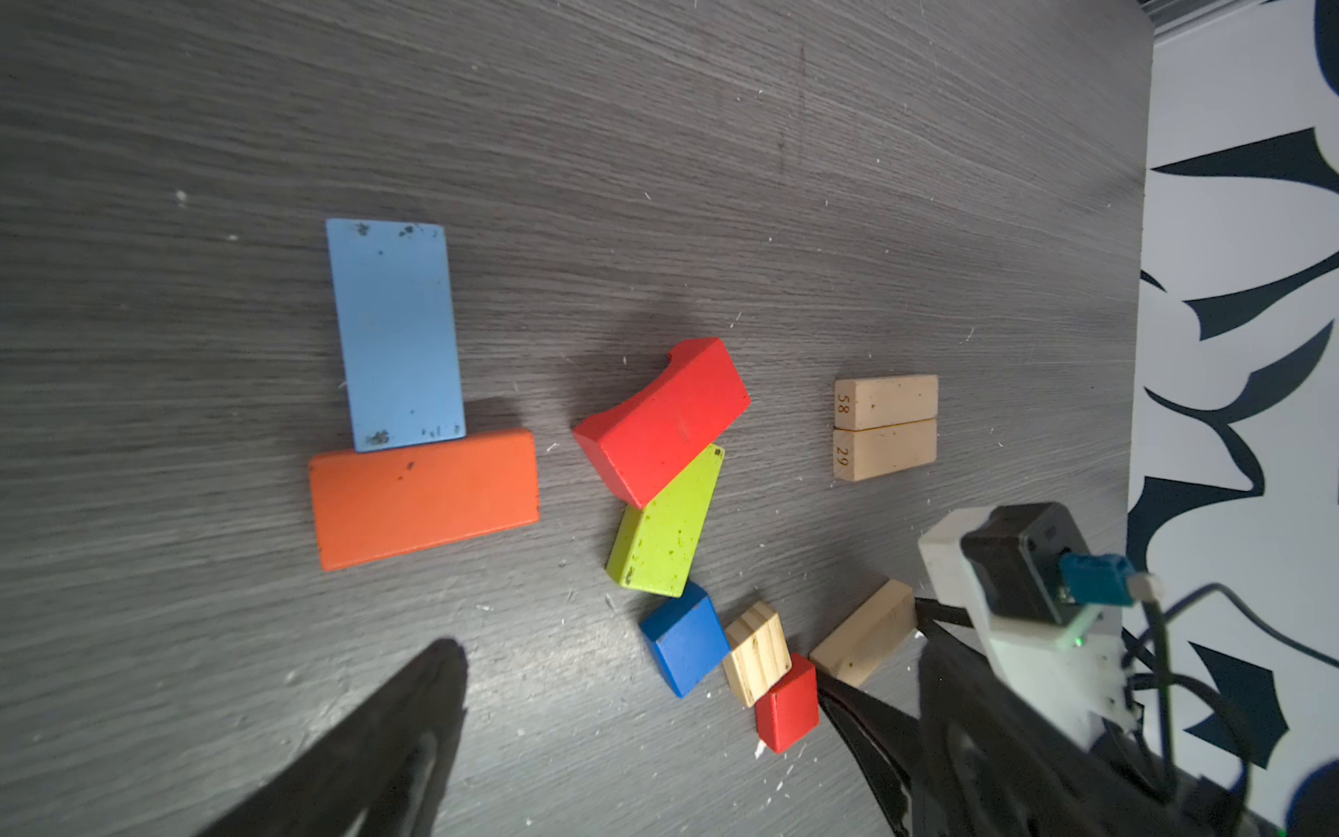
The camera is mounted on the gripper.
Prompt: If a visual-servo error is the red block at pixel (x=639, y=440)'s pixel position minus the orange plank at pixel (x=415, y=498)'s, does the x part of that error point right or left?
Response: right

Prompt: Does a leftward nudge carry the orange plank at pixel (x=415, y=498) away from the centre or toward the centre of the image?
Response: away from the centre

